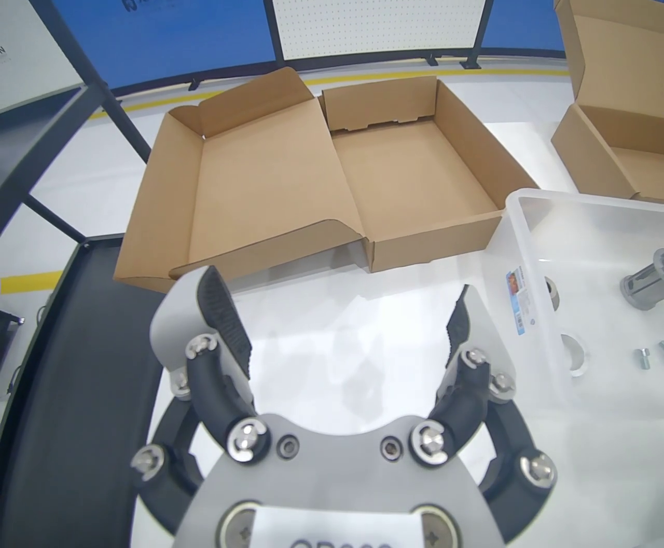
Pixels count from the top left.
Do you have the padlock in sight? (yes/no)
no

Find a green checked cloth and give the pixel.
not in frame

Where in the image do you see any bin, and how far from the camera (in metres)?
(x=522, y=245), 0.20 m

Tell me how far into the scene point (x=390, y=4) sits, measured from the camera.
~1.23 m

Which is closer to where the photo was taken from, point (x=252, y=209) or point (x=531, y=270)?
point (x=531, y=270)

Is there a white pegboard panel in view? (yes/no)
yes

